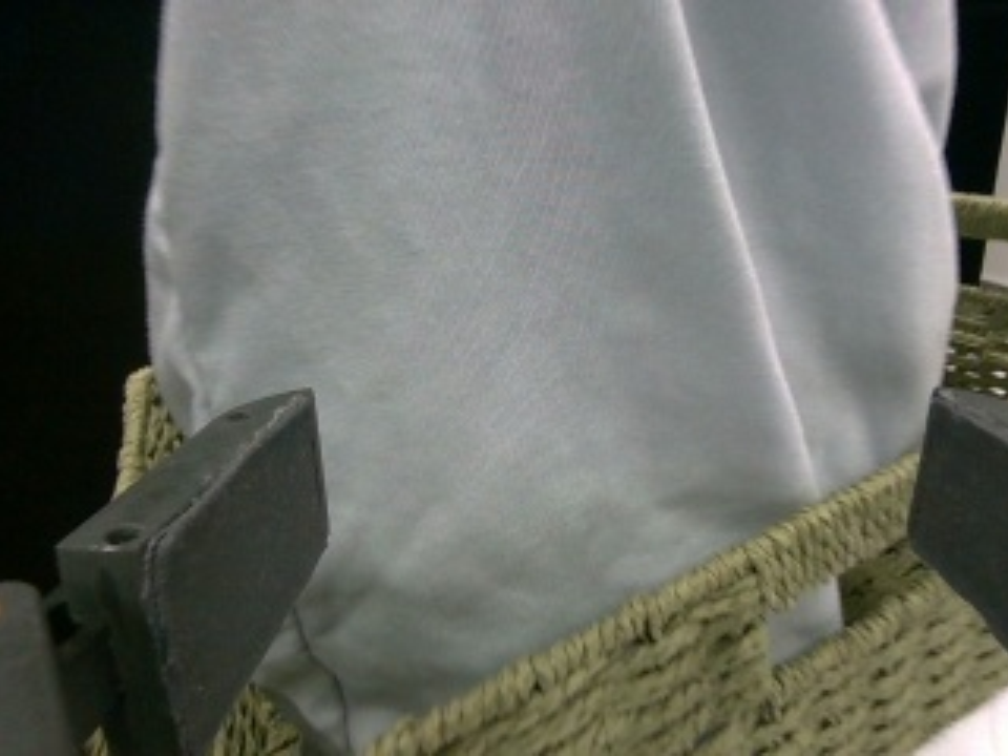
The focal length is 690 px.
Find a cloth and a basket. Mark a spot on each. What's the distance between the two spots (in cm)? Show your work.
Cloth: pixel (543, 222), depth ~ 14.0 cm
Basket: pixel (659, 685), depth ~ 14.6 cm
Offset in the image plane ~ 10.1 cm
Depth offset = 14.6 - 14.0 = 0.6 cm
Straight-line distance = sqrt(offset in the image plane**2 + depth offset**2) = sqrt(10.1**2 + 0.6**2) = 10.1 cm
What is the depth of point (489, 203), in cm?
13.8
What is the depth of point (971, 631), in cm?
20.1
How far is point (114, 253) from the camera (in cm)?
77.2
